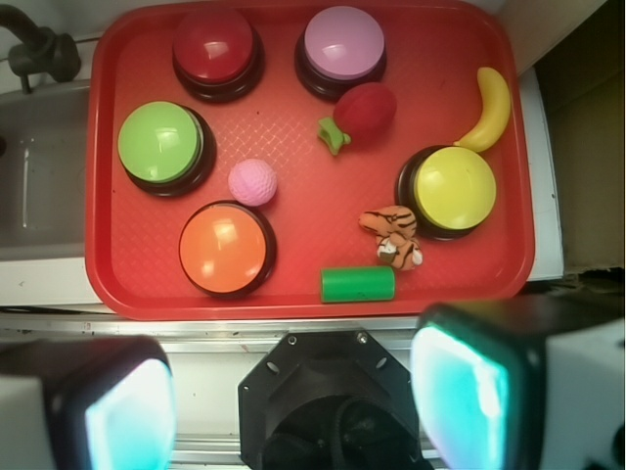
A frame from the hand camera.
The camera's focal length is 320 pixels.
The horizontal direction the pink ball must move in the image to reach the red tray near 440,41 is right.
Vertical direction in the photo, the pink ball to the red tray near 440,41: up.
